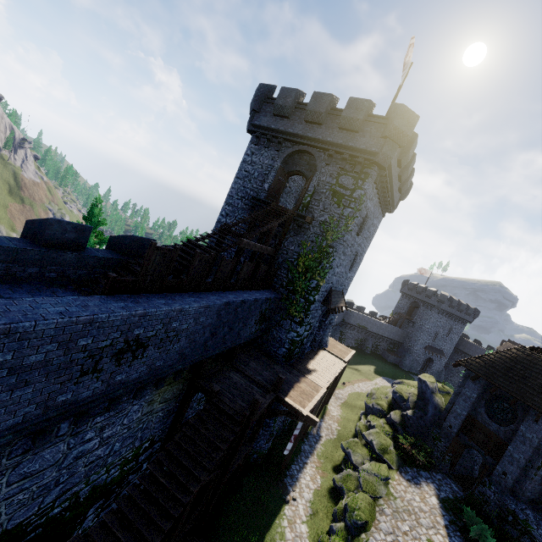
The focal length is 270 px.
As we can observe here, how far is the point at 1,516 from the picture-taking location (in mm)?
6910

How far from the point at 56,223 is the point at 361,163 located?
1552 cm

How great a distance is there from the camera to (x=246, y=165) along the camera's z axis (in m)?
20.6

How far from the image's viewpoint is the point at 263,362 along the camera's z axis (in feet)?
55.5

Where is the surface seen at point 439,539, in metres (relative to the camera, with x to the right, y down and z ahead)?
(8.99, 14.26, 14.41)

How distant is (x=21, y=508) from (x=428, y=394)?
25381 mm

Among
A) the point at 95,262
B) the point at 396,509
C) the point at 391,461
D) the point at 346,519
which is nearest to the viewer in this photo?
the point at 95,262

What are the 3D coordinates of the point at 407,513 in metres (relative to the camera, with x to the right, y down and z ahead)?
(7.78, 13.79, 15.41)

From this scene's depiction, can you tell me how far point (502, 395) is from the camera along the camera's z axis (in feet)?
61.1

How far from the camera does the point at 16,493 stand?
7016 millimetres

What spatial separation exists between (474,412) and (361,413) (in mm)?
9616

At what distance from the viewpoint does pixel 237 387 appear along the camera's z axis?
13.2m

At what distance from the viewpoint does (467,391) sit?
793 inches

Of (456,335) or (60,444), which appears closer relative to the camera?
(60,444)

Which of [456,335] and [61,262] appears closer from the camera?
[61,262]

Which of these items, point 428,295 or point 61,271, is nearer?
point 61,271

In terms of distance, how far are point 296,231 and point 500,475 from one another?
65.4ft

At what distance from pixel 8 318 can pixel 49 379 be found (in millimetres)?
1803

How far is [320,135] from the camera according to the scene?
57.9 feet

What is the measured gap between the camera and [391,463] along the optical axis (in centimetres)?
1861

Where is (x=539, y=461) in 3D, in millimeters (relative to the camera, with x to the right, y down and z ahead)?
(15642, 11110, 15766)

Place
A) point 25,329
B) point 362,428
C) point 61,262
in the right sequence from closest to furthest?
point 25,329
point 61,262
point 362,428

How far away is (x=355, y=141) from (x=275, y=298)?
35.6ft
